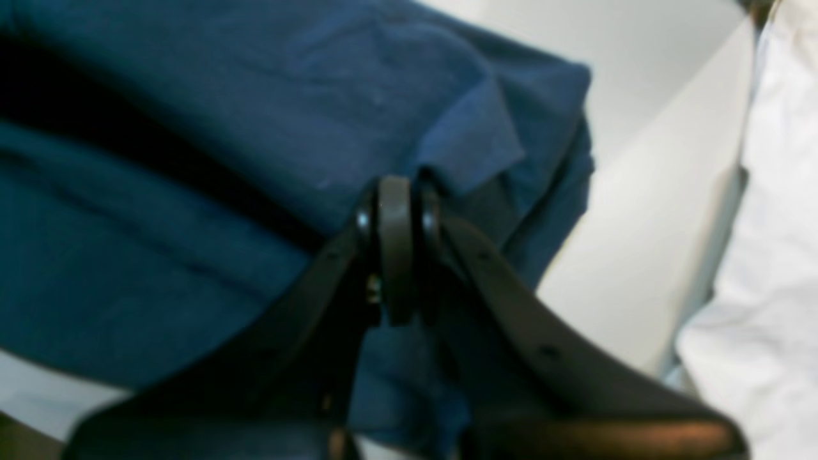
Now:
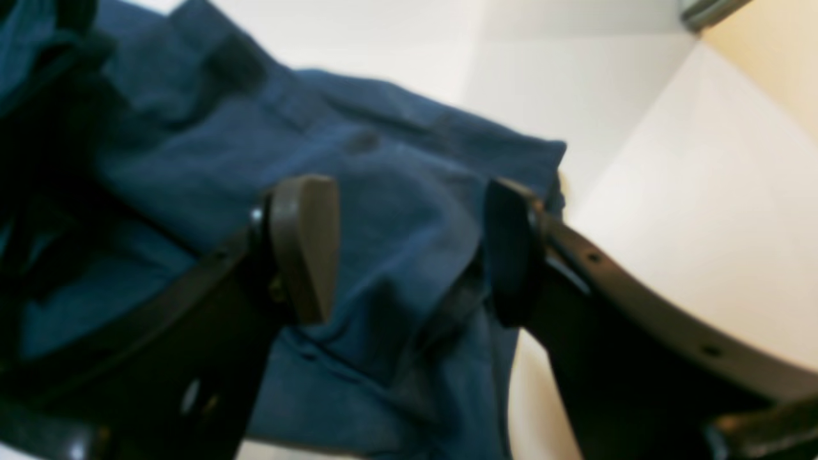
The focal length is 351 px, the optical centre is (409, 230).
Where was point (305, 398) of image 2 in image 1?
hidden
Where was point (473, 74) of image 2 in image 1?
out of view
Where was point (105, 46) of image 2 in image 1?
out of view
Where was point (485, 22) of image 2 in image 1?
out of view
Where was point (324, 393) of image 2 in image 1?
hidden
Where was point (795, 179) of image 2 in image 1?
out of view
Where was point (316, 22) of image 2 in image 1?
out of view
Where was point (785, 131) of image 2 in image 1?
out of view
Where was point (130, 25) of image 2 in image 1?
out of view
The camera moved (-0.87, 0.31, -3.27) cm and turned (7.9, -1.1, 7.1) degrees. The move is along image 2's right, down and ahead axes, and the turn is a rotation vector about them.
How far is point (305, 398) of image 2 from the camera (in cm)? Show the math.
Same point in image 1: hidden, so can't triangulate
Estimated depth ≈ 15.0 cm
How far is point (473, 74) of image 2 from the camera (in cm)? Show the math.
Same point in image 1: out of view, so can't triangulate
Estimated depth ≈ 21.7 cm
